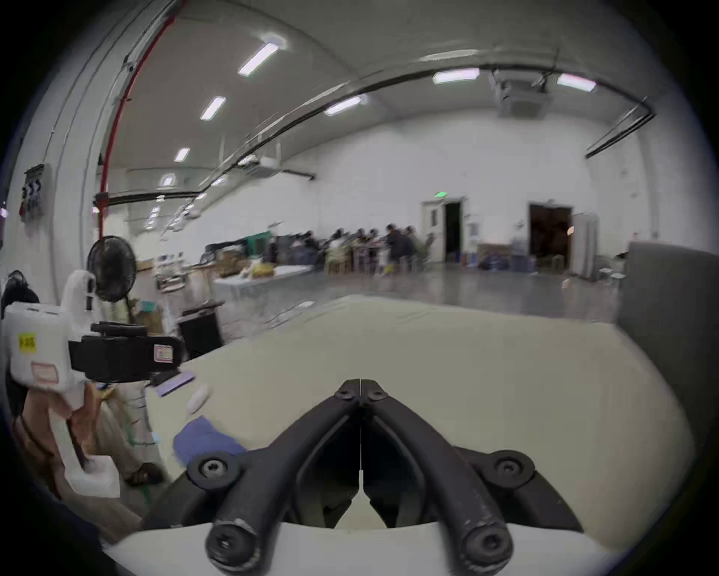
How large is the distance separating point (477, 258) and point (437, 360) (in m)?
6.107

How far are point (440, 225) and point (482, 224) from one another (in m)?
1.397

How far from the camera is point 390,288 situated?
13.430 feet

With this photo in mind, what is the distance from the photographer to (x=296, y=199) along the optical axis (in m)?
9.160

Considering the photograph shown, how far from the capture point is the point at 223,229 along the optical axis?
9.424 metres

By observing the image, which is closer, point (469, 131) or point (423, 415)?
point (423, 415)

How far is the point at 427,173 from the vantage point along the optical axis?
242.58 inches

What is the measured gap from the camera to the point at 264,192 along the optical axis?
9.407 meters

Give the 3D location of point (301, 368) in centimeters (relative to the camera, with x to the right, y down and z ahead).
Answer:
(-21.3, 29.5, 72.6)

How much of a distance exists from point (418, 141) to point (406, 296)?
578.9cm

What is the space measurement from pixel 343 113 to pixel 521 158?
232.57 inches

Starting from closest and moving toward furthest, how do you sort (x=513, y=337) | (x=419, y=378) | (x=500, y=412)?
(x=500, y=412)
(x=419, y=378)
(x=513, y=337)

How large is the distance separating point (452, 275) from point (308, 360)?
4.976 metres

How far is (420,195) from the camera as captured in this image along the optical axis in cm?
650.4

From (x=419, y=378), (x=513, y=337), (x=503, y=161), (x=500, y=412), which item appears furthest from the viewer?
(x=503, y=161)

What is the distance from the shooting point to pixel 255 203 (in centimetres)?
978.5

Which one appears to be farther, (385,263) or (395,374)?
(385,263)

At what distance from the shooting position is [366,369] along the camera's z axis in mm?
710

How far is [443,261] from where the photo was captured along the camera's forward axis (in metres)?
6.764

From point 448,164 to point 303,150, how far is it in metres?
6.382

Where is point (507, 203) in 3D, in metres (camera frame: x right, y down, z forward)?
(4.529, -2.588, 5.145)

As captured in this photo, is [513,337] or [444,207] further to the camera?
[444,207]

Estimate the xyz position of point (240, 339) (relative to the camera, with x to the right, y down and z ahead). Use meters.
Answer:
(-0.608, 0.262, 0.961)
